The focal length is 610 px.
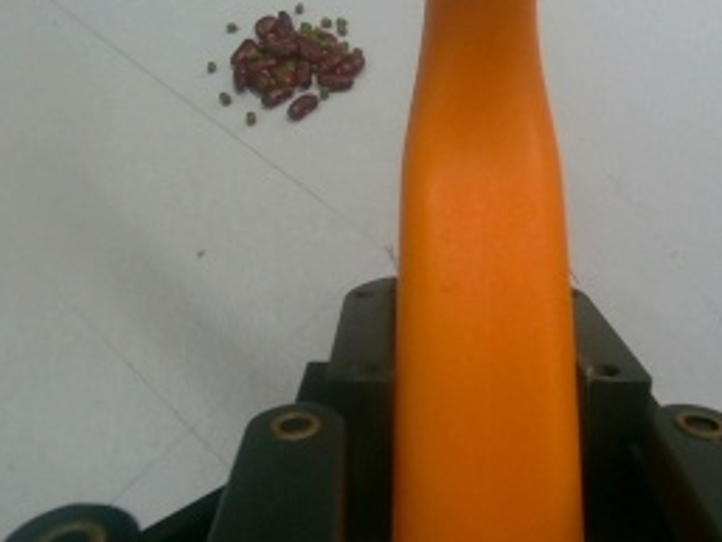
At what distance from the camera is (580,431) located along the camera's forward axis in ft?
0.24

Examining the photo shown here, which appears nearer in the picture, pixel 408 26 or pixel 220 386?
pixel 220 386

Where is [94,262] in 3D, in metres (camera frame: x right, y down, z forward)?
(-0.098, -0.003, 0.233)

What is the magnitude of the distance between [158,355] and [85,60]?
6.29 inches

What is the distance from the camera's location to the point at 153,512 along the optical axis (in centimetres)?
18.5

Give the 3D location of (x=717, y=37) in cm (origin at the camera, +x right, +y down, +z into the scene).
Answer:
(17.1, -11.2, 28.3)

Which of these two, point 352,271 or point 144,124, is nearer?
point 352,271

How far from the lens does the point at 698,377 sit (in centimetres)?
19.7

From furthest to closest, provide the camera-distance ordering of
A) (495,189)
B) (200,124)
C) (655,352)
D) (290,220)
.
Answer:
(200,124) > (290,220) > (655,352) > (495,189)

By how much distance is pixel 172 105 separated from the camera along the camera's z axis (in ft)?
0.90

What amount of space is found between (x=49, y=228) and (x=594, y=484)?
0.23 meters

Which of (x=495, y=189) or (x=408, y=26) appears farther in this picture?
(x=408, y=26)

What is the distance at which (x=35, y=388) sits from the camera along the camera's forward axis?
208 millimetres

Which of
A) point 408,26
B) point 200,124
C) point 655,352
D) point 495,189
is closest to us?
point 495,189

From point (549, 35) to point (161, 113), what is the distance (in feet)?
0.60

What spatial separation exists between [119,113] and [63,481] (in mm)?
156

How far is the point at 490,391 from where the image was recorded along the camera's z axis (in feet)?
0.24

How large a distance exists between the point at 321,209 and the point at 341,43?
0.09 m

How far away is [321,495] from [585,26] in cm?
29.3

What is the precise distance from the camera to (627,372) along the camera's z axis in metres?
0.07

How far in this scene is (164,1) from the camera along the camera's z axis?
0.31m

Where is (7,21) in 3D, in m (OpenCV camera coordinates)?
(-0.169, -0.120, 0.310)

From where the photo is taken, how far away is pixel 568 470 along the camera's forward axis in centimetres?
6.8
